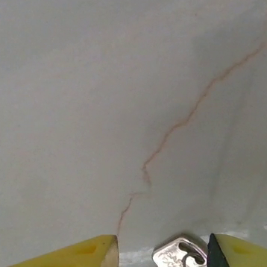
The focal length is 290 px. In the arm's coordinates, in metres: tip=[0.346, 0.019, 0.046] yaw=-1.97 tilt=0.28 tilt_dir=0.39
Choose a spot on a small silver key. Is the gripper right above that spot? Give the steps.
Small silver key: at (169, 262)
Going straight down, the gripper lands at: (180, 203)
Gap right in the picture ≈ -0.003 m
Gap up in the picture ≈ -0.031 m
Picture right, in the arm's axes = (cos(yaw), sin(yaw)) = (cos(-1.97), sin(-1.97)) = (-0.389, -0.921)
Picture up, in the arm's axes = (-sin(yaw), cos(yaw)) = (0.921, -0.389)
Move = gap right · picture right + gap up · picture up = -0.003 · (-0.389, -0.921) + (-0.031) · (0.921, -0.389) = (-0.027, 0.015) m
Target = tip + move = (0.346, 0.019) + (-0.027, 0.015) = (0.319, 0.034) m
Length of the move = √((-0.027)² + 0.015²) = 0.031 m
Lined up (within 0.02 m)? 0.031 ≥ 0.02, so no
